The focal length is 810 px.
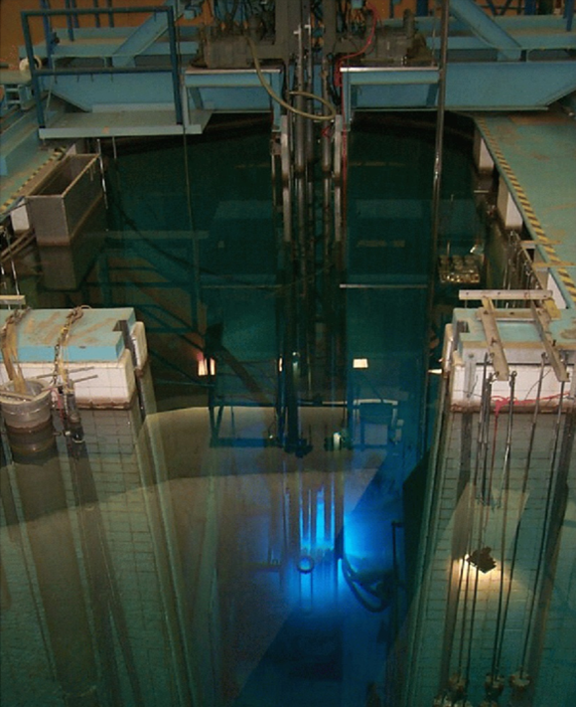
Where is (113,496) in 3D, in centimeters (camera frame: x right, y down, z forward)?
(-86, 71, 401)

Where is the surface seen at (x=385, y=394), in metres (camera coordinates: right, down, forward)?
(0.60, 0.25, 4.95)

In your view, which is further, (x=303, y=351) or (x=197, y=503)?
(x=303, y=351)

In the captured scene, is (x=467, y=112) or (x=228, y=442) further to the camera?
(x=467, y=112)

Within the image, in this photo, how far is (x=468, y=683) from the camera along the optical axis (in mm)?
3033

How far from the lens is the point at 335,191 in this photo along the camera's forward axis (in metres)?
7.65

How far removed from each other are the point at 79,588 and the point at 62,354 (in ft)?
4.70

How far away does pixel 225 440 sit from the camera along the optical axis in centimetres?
455

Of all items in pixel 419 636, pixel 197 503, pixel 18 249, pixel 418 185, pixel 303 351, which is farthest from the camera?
pixel 418 185

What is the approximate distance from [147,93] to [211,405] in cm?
465

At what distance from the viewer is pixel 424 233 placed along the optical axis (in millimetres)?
7227

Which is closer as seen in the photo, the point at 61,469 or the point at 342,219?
the point at 61,469

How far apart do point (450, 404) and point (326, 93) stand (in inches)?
150

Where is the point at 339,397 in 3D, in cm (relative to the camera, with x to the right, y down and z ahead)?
(31, 27, 495)

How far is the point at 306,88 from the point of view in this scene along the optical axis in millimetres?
7133

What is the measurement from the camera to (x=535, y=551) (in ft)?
11.8

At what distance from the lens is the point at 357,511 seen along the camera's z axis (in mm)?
3926

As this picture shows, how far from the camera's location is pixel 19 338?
450 cm

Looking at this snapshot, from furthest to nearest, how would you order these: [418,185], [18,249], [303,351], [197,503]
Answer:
[418,185] > [18,249] > [303,351] > [197,503]

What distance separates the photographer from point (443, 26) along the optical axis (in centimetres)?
527

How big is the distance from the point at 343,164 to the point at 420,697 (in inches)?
199

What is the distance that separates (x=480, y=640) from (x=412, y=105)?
20.5 ft

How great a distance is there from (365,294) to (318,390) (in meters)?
1.42
